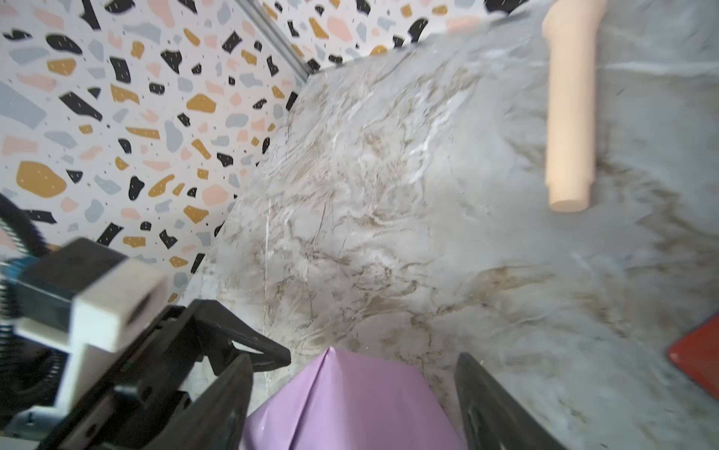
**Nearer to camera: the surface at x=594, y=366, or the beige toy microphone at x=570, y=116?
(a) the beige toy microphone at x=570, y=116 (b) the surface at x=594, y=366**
b

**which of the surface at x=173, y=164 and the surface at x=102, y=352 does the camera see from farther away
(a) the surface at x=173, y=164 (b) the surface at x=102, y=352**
a

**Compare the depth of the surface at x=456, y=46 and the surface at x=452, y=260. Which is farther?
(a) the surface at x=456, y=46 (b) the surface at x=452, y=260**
a

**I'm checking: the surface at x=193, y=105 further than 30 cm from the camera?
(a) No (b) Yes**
b

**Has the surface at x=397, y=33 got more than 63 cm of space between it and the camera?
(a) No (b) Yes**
a

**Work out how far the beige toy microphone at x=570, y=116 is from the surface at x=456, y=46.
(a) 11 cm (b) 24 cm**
b

